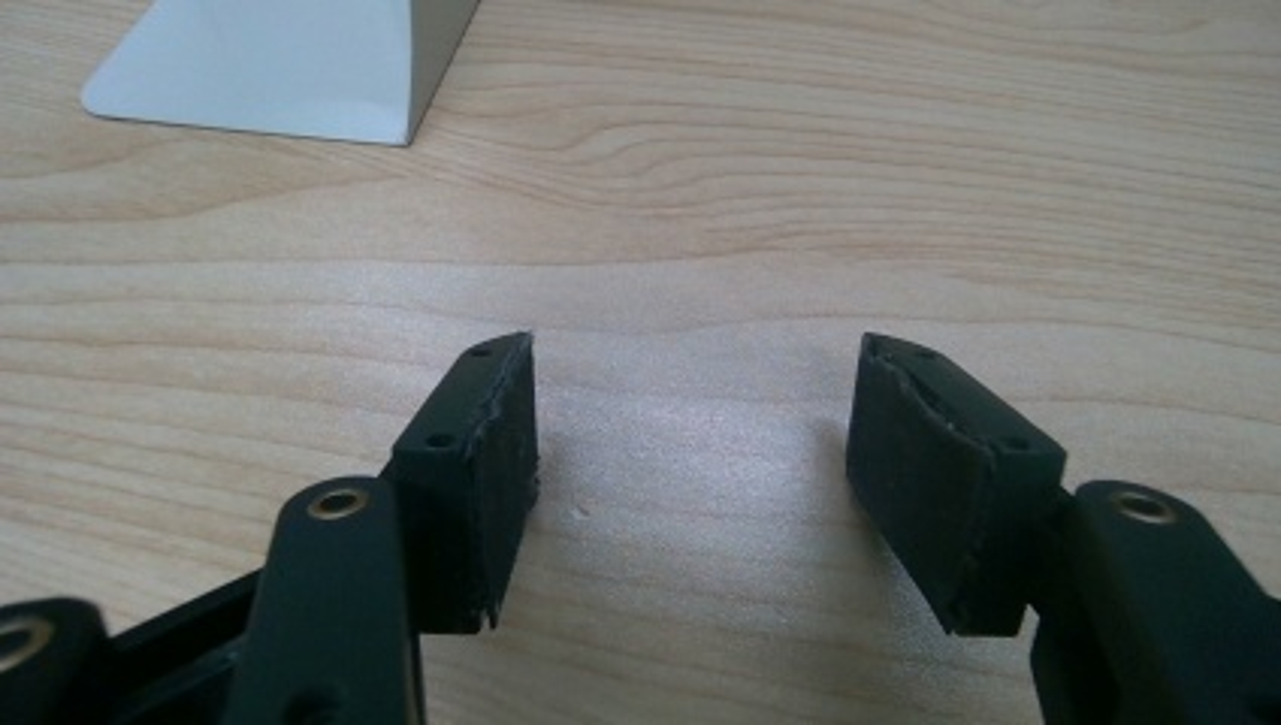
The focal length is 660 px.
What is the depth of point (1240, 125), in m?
0.145
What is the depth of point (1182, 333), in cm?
12.0
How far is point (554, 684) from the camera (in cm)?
9.4
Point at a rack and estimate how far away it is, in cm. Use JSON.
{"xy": [285, 61], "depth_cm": 16.3}
